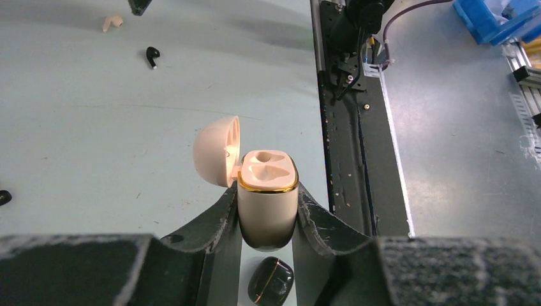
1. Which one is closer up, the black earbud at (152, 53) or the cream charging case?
cream charging case
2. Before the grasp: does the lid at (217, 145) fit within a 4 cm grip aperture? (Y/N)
Y.
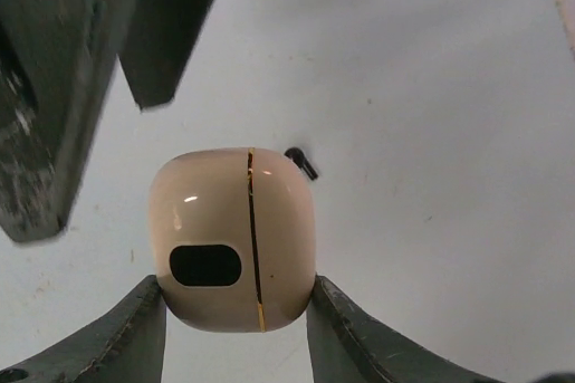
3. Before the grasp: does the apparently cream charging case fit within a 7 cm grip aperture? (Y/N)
Y.
